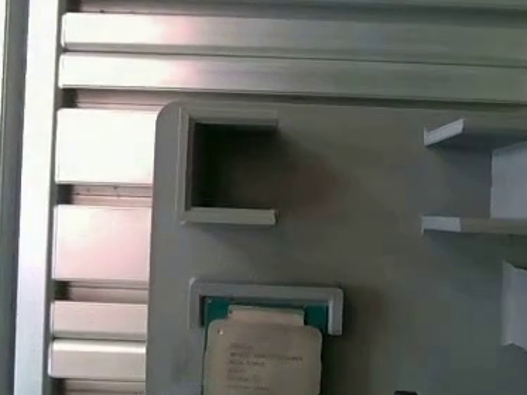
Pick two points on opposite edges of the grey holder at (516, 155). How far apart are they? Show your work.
Physical size ≈ 3.7 cm
Edges: (488, 232), (492, 120)
Apparent size = √((492 − 488)² + (232 − 120)²) = 112 px
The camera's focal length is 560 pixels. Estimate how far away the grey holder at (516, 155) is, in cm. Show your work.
Depth = focal length × physical size ÷ apparent size = 560 × 3.7 ÷ 112 = 18.5 cm
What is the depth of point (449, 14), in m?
0.23
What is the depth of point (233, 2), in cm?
23.3
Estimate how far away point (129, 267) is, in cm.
23.0
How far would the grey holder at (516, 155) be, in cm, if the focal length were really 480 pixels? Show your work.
Depth = focal length × physical size ÷ apparent size = 480 × 3.7 ÷ 112 = 15.9 cm
